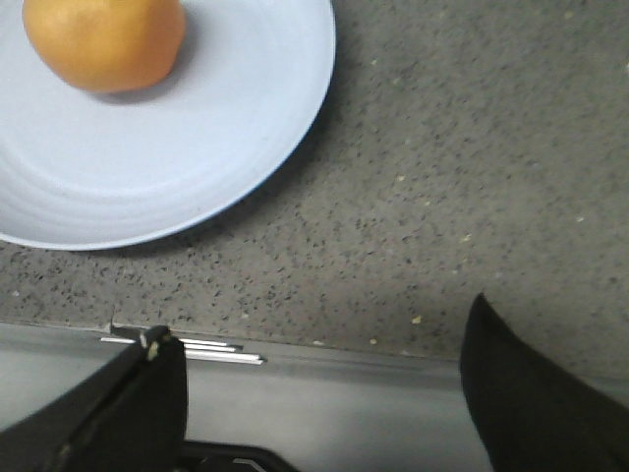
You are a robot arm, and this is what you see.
### After a 6cm push forward along its pointing axis, is the end effector still shy of the orange? Reply YES or NO.
YES

### teleop check: sideways distance from claw to the plate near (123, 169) (cm)? A rough figure will do.
10cm left

### How far forward is the plate, measured from the fingertips along where the gripper points (cm)? A rough figure will do.
approx. 15cm

### how far left or right do the fingers have to go to be in line with the orange
Answer in cm. A rough figure will do.
10cm left

